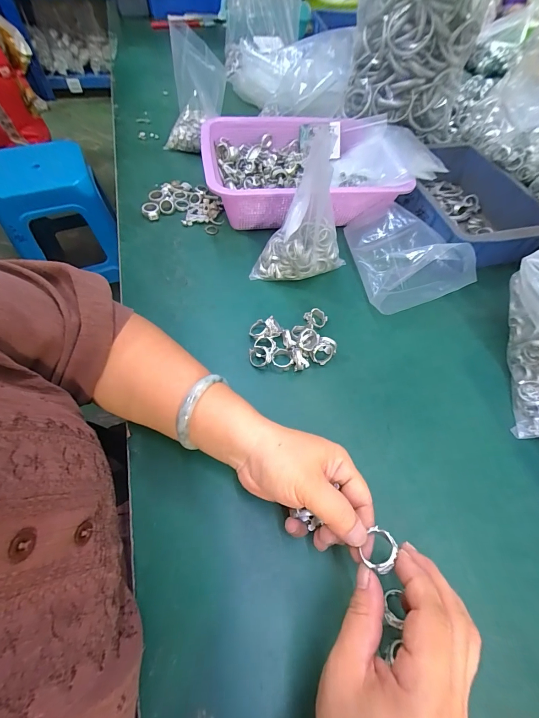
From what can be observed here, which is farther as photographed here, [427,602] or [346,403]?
[346,403]

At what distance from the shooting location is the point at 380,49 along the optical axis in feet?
1.701

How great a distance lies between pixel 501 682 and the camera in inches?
9.01

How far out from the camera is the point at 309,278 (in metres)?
0.434

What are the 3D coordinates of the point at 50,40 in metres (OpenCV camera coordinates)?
(-1.305, -1.900, 1.820)

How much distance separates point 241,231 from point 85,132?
218.4 centimetres

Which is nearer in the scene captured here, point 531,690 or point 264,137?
point 531,690

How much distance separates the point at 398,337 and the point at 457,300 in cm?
11.8

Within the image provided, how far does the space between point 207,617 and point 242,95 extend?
0.908 m

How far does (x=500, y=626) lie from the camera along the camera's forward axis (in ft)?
0.810

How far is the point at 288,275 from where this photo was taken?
1.365 ft

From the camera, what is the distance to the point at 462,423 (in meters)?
0.337

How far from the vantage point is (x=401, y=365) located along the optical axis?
0.377 m

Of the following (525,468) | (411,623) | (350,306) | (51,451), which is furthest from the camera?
(350,306)

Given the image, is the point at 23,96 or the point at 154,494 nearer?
the point at 154,494

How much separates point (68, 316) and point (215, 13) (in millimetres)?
1164

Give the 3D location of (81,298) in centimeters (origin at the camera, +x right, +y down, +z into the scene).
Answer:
(-15.5, -5.0, 25.7)

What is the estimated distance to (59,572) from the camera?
0.183m

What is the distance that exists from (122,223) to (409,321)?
0.439m

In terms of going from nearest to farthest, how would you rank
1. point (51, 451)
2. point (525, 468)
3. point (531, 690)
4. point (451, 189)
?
point (51, 451) < point (531, 690) < point (525, 468) < point (451, 189)

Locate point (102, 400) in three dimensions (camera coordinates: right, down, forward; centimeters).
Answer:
(-15.2, 3.7, 28.5)

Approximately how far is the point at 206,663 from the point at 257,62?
936mm

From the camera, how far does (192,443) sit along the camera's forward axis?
0.269 metres
